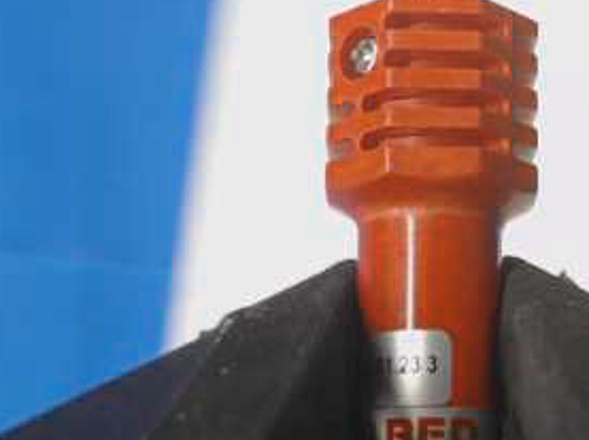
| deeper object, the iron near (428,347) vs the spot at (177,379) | the iron near (428,347) |
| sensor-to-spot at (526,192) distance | 150 mm |
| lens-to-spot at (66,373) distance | 294 mm |
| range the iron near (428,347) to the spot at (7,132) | 179 mm |
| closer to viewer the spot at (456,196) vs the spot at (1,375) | the spot at (456,196) |
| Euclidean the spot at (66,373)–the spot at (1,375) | 13 mm |
